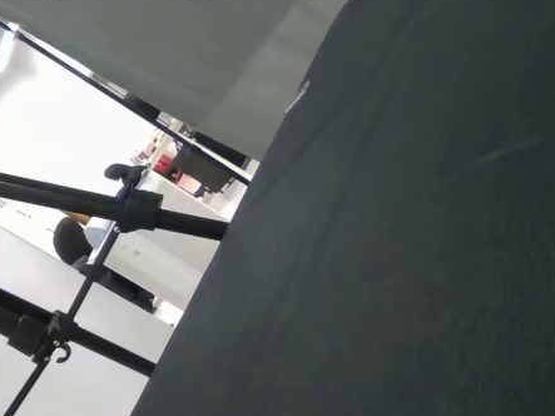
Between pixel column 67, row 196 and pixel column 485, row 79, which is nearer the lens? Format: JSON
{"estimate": "pixel column 485, row 79"}
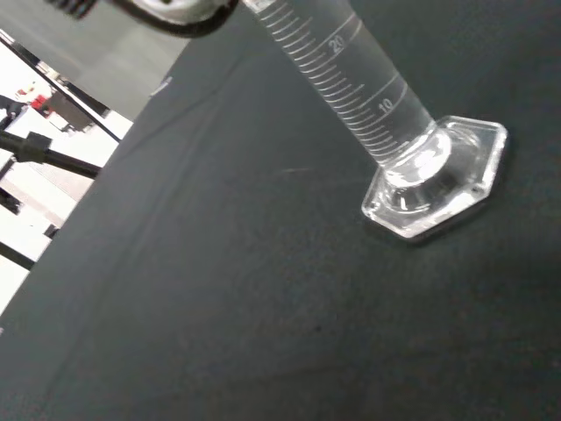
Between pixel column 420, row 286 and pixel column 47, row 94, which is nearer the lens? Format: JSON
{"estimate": "pixel column 420, row 286"}
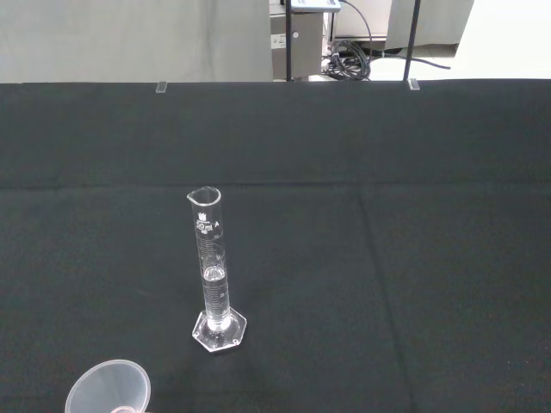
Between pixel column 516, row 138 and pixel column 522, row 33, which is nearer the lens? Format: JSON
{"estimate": "pixel column 516, row 138"}
